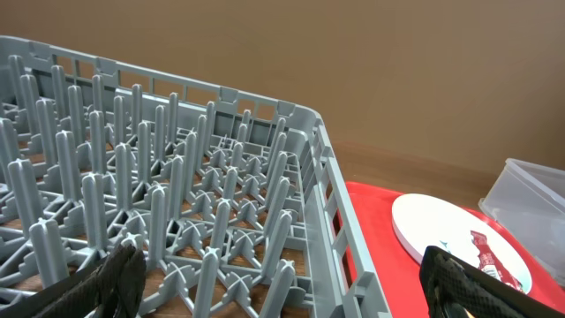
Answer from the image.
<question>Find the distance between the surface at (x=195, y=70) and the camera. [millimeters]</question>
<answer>I'd estimate 564 mm.</answer>
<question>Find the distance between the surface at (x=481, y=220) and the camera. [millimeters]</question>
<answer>I'd estimate 472 mm.</answer>
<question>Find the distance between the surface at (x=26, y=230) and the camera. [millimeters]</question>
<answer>I'd estimate 236 mm.</answer>
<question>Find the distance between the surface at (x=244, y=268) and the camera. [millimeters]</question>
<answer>I'd estimate 275 mm.</answer>
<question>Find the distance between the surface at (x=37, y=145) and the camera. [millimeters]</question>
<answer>I'd estimate 345 mm.</answer>
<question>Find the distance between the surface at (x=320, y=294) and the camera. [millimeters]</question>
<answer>I'd estimate 252 mm.</answer>
